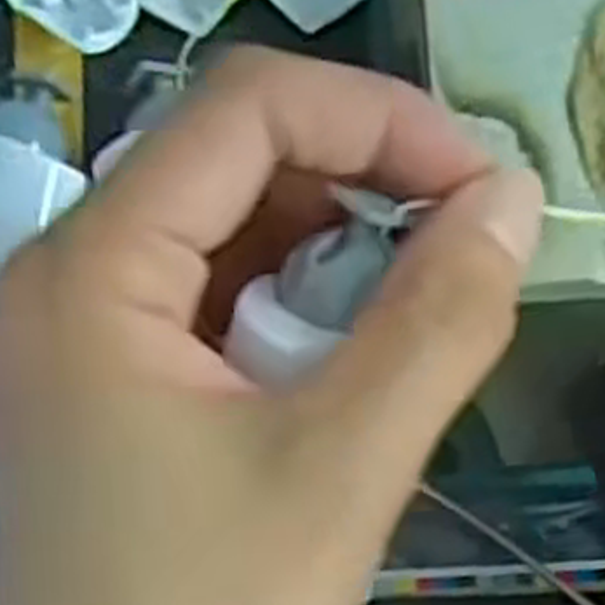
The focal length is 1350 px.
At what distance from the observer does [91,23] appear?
312 mm

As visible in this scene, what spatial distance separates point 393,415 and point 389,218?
3.8 centimetres

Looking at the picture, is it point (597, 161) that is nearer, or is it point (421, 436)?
point (421, 436)

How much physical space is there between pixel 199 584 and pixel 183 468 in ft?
0.054

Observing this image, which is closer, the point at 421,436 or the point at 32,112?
the point at 421,436

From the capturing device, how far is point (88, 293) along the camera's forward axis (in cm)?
19.8

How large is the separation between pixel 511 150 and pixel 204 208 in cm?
8.3

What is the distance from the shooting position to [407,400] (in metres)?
0.203

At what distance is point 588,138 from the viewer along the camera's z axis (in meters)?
0.267

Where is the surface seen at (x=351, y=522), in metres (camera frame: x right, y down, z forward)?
(0.007, 0.032, 0.196)

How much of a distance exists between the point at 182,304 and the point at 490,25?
0.102 m

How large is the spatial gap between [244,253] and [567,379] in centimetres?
8.9

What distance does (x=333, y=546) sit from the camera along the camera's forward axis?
19.6 cm

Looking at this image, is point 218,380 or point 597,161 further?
point 597,161

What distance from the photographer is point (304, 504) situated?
0.630 feet

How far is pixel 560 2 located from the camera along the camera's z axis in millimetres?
272

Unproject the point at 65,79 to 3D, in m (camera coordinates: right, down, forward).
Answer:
(-0.054, -0.050, 0.316)

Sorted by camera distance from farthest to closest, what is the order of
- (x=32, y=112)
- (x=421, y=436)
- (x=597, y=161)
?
(x=32, y=112) > (x=597, y=161) > (x=421, y=436)

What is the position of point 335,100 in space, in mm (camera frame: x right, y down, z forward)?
(5, -31, 216)

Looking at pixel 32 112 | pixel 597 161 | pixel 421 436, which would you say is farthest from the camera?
pixel 32 112

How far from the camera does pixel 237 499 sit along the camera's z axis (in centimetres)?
18.9

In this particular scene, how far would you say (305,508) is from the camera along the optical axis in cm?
19.2
